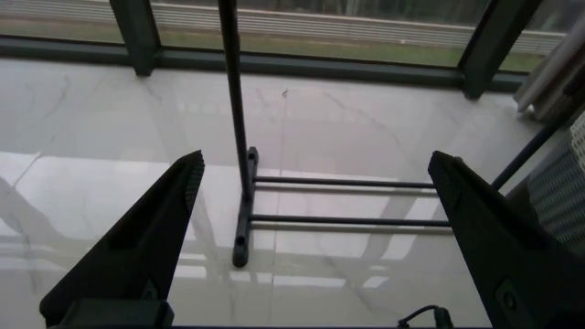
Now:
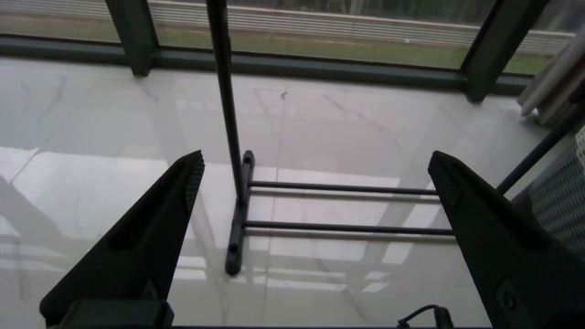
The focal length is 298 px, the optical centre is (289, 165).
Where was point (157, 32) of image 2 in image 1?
[159, 33]
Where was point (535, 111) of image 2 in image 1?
[530, 107]
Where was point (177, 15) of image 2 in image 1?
[180, 15]
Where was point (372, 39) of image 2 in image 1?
[371, 38]
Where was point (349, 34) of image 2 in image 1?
[349, 33]
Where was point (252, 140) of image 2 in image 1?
[256, 136]
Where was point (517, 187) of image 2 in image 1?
[515, 179]
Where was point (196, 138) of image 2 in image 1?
[198, 138]
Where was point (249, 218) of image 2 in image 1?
[254, 212]
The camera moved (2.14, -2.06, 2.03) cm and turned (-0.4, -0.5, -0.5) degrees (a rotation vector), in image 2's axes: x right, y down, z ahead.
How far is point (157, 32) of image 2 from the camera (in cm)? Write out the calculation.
In image 1: (159, 33)
Lens distortion: small
Without the rotation = (159, 33) rotated by (0.4, 0.5, 0.5) degrees = (163, 30)
Parallax in x = 163 - 157 = 6 px, too small to triangulate
Depth by eye ≈ 134.6 cm
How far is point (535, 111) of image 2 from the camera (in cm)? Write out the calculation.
In image 1: (530, 107)
Lens distortion: small
Without the rotation = (530, 107) rotated by (0.4, 0.5, 0.5) degrees = (535, 107)
Parallax in y = 107 - 111 = -4 px, too small to triangulate
Depth by eye ≈ 129.4 cm
